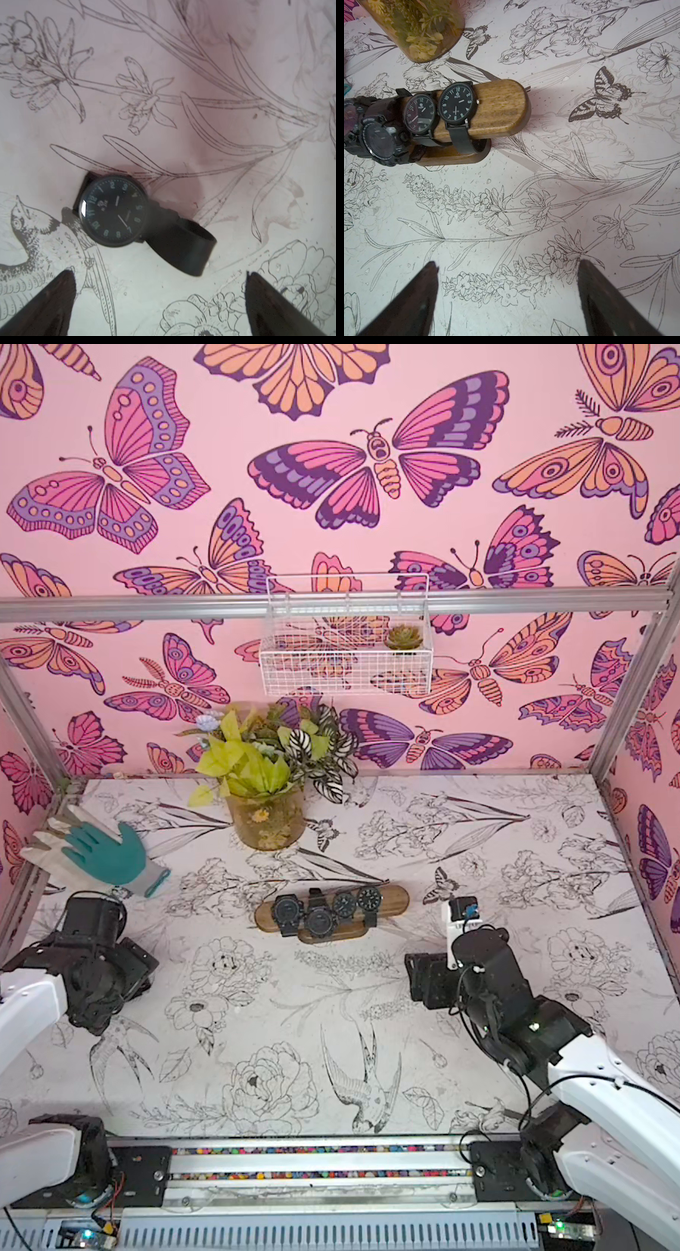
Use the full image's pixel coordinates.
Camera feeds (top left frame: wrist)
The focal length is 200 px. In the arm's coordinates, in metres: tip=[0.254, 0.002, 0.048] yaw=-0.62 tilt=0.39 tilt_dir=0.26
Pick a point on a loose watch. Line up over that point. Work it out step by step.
Loose watch: pixel (115, 211)
Where the gripper would land: (145, 239)
Error right in the picture ≈ -0.019 m
Error up in the picture ≈ 0.027 m
Picture right, in the arm's axes = (cos(yaw), sin(yaw)) = (cos(-0.62), sin(-0.62)) = (0.814, -0.581)
Picture up, in the arm's axes = (-sin(yaw), cos(yaw)) = (0.581, 0.814)
Move = error right × picture right + error up × picture up = -0.019 × (0.814, -0.581) + 0.027 × (0.581, 0.814) = (0.000, 0.033) m
New position = tip + move = (0.254, 0.002) + (0.000, 0.033) = (0.254, 0.035) m
Distance to move = √(0.000² + 0.033²) = 0.033 m
Lined up already (within 0.02 m)? 0.033 ≥ 0.02, so no
